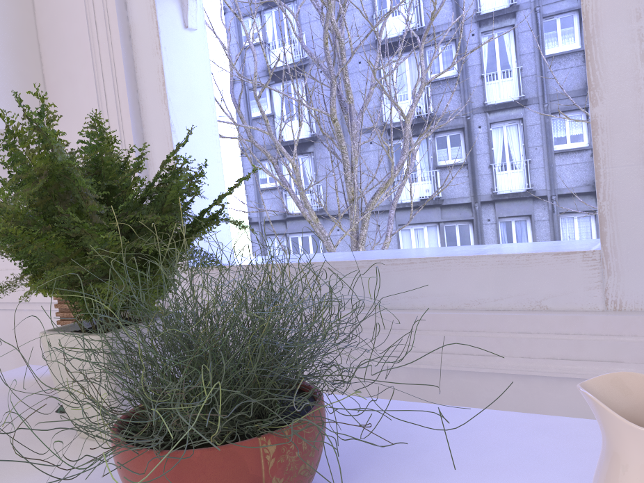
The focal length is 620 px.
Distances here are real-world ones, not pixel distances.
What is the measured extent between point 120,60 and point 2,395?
882 mm

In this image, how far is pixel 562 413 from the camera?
1112 millimetres

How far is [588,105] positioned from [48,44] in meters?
3.46

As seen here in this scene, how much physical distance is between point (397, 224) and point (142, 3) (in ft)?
11.7

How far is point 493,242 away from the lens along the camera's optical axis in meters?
4.56

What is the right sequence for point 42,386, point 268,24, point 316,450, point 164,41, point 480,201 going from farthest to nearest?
point 268,24, point 480,201, point 164,41, point 42,386, point 316,450

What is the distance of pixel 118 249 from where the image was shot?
2.81 ft

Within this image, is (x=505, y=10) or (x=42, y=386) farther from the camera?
(x=505, y=10)

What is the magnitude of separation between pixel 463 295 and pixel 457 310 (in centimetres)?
3

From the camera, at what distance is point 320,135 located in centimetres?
528

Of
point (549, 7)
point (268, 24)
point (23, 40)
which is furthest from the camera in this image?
point (268, 24)

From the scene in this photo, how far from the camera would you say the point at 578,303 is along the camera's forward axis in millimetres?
1108

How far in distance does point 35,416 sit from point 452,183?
3943mm

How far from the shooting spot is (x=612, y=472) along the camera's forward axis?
48 centimetres

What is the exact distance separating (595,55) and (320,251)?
4417 millimetres

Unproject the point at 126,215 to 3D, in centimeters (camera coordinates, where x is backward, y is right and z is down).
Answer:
(-89, -28, -4)

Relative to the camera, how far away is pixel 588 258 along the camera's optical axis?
1.09 metres

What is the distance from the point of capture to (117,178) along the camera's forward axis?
34.5 inches

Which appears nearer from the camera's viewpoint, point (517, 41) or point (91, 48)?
point (91, 48)

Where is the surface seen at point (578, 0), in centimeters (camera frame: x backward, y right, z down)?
(-404, 169, -160)

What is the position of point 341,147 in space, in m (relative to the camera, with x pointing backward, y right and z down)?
(-3.18, 0.10, -0.49)

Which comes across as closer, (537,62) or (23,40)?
(23,40)

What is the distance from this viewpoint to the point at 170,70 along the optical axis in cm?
163
